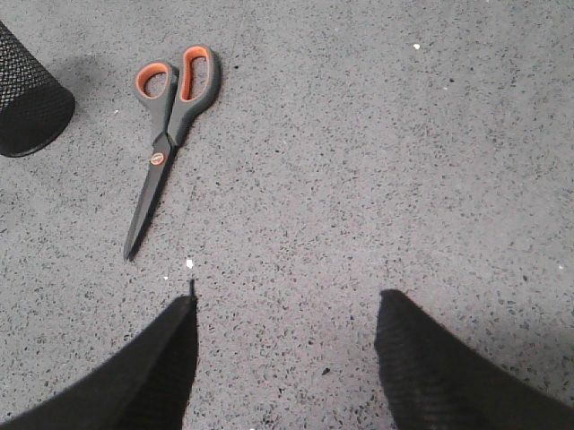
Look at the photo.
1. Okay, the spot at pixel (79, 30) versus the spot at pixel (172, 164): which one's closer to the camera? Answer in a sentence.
Of the spot at pixel (79, 30) and the spot at pixel (172, 164), the lower depth value goes to the spot at pixel (172, 164).
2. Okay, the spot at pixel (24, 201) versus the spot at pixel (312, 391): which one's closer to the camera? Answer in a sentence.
Of the spot at pixel (24, 201) and the spot at pixel (312, 391), the lower depth value goes to the spot at pixel (312, 391).
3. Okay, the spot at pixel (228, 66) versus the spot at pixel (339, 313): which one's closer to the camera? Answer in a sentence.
Of the spot at pixel (228, 66) and the spot at pixel (339, 313), the lower depth value goes to the spot at pixel (339, 313).
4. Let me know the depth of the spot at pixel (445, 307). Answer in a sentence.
Looking through the camera, the spot at pixel (445, 307) is about 243 millimetres away.
